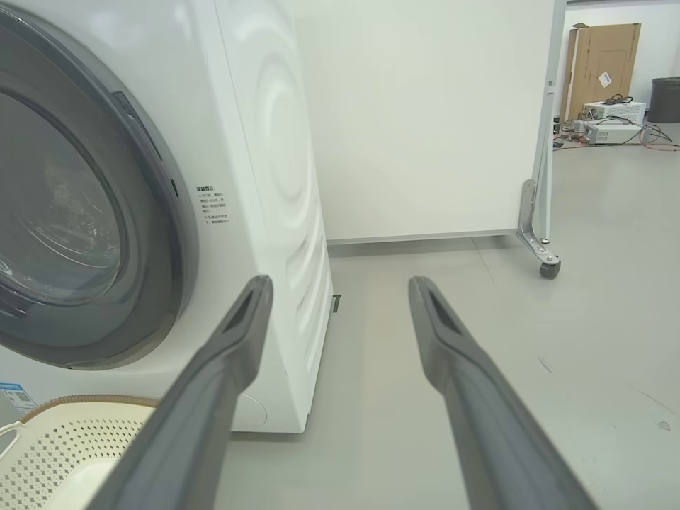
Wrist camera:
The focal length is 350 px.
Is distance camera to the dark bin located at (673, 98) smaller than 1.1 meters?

no

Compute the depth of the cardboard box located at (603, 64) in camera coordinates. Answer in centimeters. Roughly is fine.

236 centimeters

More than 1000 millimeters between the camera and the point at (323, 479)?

no

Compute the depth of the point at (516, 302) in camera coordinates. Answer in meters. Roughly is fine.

0.89 meters

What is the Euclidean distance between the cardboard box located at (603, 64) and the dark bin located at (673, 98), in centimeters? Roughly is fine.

50 centimeters

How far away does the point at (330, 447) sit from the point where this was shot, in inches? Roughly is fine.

23 inches

